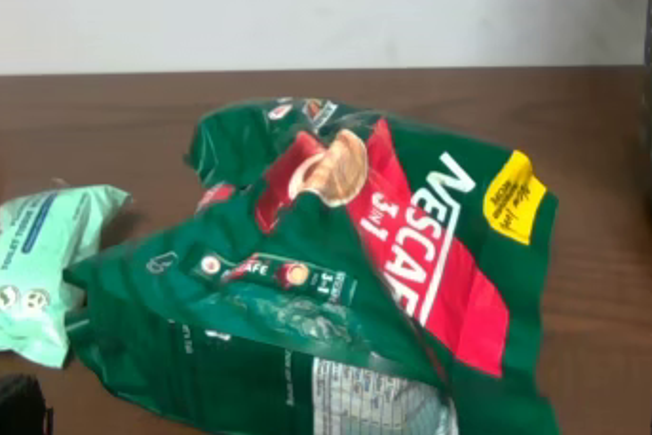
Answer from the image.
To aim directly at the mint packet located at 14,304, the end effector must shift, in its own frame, down.
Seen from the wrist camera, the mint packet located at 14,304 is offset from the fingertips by 7 in left.
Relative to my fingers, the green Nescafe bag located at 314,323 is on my left.
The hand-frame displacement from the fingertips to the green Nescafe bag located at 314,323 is 1 in left, 3 in down and 5 in forward.
